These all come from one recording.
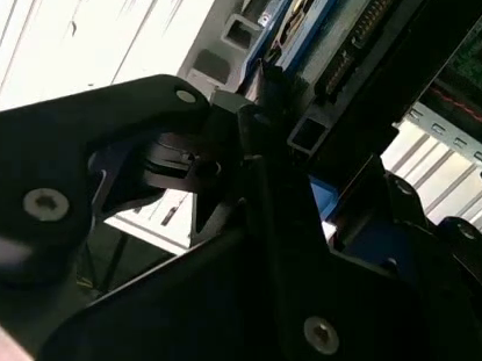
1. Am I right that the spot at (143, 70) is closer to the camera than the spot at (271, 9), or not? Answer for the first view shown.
nope
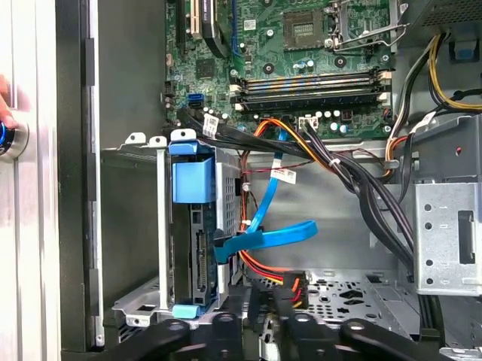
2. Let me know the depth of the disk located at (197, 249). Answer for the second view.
approx. 7.8 inches
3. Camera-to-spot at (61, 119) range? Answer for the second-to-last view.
approx. 3.4 inches
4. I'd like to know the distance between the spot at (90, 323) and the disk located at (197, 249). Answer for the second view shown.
approx. 3.3 inches
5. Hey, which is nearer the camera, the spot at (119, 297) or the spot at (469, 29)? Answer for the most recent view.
the spot at (119, 297)
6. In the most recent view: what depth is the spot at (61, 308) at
approx. 7.6 inches
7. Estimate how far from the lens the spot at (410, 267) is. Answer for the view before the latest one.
approx. 3.6 inches
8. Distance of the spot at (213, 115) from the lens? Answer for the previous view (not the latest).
approx. 4.6 inches
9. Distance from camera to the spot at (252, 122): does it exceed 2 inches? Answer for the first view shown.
yep
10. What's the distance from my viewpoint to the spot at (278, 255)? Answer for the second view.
approx. 13.3 inches
